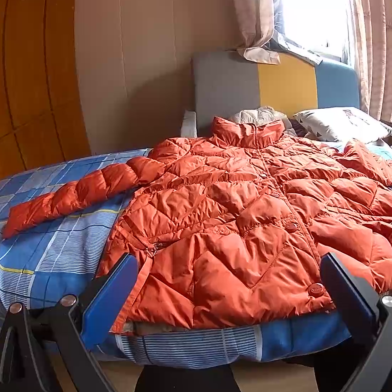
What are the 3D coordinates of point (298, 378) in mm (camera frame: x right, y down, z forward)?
(283, 560, 443)

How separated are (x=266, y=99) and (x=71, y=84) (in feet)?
4.554

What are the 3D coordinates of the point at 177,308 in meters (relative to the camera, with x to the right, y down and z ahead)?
(-0.021, 0.112, 0.201)

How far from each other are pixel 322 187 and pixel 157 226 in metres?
0.289

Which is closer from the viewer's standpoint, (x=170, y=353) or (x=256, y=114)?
(x=170, y=353)

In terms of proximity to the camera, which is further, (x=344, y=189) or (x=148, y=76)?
(x=148, y=76)

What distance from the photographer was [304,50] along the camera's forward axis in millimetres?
1065

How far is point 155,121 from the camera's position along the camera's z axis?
1564 mm

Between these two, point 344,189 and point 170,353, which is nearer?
point 170,353

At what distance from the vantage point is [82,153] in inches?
61.73

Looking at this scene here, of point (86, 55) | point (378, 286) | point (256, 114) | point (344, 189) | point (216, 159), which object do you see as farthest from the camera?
point (86, 55)

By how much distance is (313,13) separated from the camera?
3.332ft

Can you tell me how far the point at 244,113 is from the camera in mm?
1012

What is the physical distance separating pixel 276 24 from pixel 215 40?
1.456 feet

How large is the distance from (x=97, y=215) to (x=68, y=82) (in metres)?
1.443

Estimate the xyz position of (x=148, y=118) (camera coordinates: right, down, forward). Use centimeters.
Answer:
(-36.7, -57.0, 155.9)

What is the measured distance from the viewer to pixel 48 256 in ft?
1.035

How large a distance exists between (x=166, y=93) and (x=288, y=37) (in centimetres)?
95.9

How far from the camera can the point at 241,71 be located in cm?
110.0

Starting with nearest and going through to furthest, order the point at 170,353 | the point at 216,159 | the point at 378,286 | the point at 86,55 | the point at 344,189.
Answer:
the point at 378,286
the point at 170,353
the point at 344,189
the point at 216,159
the point at 86,55

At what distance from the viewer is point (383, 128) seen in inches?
33.57

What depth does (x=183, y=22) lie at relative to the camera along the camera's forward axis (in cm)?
117.4

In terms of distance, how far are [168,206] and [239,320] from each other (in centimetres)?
22.4
